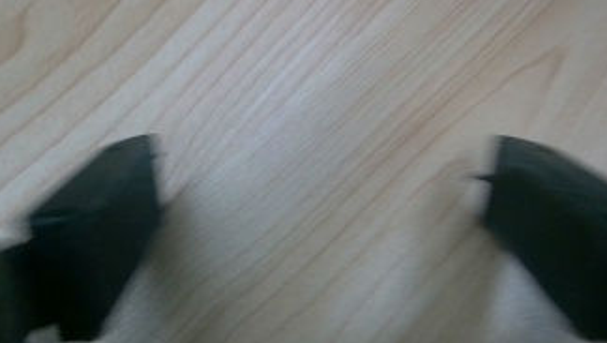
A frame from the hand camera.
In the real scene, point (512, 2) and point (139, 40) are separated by 12.3 cm, point to point.
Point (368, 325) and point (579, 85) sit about 9.7 cm from each other.
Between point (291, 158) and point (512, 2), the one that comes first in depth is point (291, 158).
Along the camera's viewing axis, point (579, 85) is 12.5 cm out.
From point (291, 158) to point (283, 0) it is 5.7 cm.
